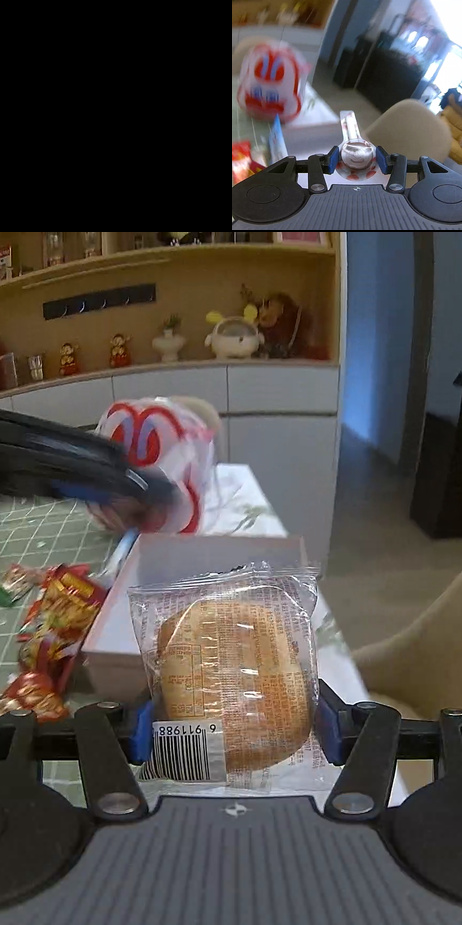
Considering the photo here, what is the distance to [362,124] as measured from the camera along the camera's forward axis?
182.5 cm

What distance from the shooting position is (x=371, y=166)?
0.125m

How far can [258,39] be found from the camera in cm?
82.0

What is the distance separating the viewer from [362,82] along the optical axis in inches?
94.75

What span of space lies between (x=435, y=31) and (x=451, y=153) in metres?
3.015

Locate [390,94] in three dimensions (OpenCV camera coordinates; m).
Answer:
(0.686, -0.321, 1.979)

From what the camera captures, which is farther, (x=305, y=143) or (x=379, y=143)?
(x=379, y=143)

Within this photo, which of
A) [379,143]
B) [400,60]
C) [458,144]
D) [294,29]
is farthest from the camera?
[400,60]

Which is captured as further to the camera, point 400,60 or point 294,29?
point 400,60

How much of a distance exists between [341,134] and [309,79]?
1.271 metres

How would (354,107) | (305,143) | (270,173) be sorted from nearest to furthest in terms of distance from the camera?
(270,173) → (305,143) → (354,107)

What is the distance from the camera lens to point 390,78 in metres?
1.919

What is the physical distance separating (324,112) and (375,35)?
80.72 inches

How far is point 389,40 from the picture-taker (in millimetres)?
1899

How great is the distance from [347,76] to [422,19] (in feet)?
7.720

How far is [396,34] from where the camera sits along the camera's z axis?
210.9 centimetres

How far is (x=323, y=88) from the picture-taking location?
7.233 feet

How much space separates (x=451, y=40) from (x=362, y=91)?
319.7 cm

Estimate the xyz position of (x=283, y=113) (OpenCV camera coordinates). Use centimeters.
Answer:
(-17.5, -0.5, 33.3)

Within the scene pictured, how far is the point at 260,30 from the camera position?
30.64 inches

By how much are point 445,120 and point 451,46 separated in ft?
8.741

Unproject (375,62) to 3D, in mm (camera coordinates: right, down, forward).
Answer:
(470, -893, 2083)

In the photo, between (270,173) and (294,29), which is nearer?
(270,173)
